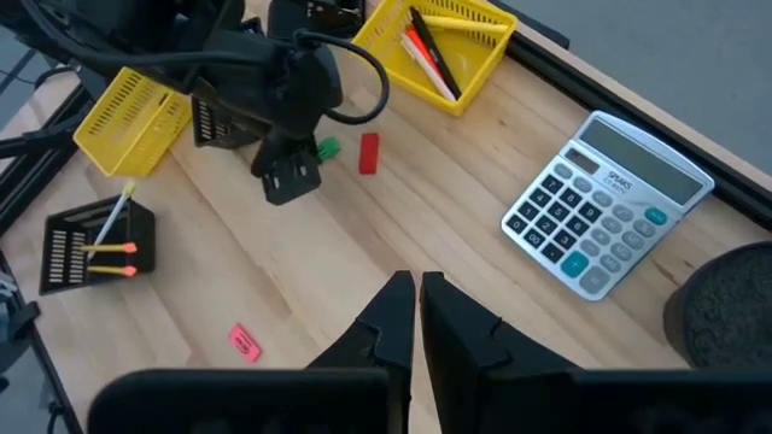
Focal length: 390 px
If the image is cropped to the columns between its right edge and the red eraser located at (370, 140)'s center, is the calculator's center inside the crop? Yes.
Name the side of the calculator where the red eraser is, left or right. Left.
